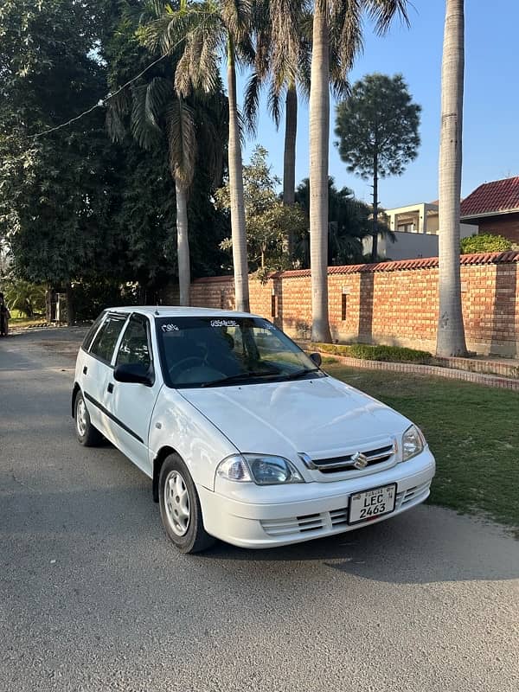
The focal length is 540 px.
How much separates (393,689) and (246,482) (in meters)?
1.25

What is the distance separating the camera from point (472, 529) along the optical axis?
397 cm

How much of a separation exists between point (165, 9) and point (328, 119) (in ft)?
35.9

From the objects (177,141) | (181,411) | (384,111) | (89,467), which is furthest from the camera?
(384,111)

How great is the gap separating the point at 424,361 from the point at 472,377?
1.61 m

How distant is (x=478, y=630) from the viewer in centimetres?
281

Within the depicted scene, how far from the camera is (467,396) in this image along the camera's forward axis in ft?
27.0

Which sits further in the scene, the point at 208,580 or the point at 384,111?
the point at 384,111

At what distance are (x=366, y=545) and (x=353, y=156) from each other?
36964 mm

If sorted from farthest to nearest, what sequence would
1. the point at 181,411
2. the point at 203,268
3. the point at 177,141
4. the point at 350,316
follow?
the point at 203,268 > the point at 177,141 > the point at 350,316 > the point at 181,411

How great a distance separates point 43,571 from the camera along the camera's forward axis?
3.41m

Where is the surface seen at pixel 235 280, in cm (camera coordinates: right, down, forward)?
(-75, -207, 1714)

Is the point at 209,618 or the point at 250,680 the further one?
the point at 209,618

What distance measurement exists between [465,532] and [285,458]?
1662 mm

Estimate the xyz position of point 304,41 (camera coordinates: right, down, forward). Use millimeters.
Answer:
(1443, -9690, 17188)

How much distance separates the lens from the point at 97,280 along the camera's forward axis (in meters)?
29.7

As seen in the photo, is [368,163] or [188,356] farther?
[368,163]

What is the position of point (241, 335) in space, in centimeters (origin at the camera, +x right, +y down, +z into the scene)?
(-16, -10, 497)

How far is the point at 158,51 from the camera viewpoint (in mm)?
21938

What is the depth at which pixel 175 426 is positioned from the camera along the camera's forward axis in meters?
3.71

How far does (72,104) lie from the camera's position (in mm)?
24859

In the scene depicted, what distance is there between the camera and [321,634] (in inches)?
109

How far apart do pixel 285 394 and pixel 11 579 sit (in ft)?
7.09
